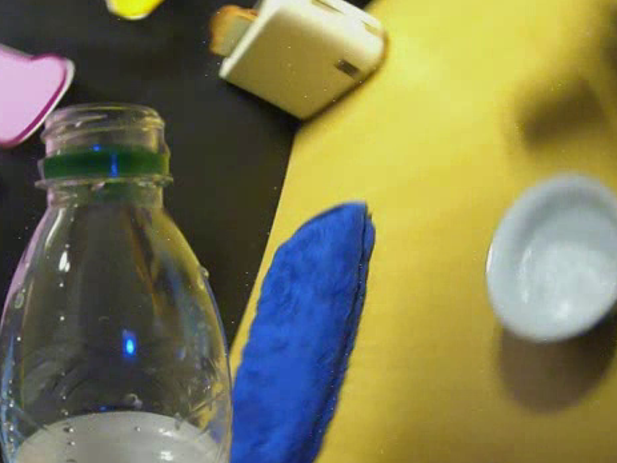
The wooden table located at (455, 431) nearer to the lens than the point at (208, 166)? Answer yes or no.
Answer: yes
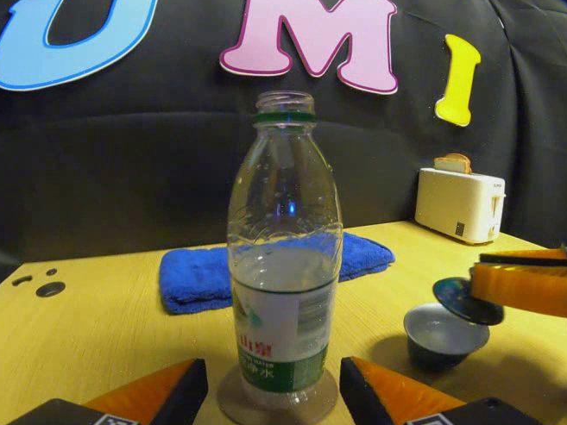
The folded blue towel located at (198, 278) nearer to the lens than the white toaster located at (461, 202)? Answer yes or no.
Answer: yes
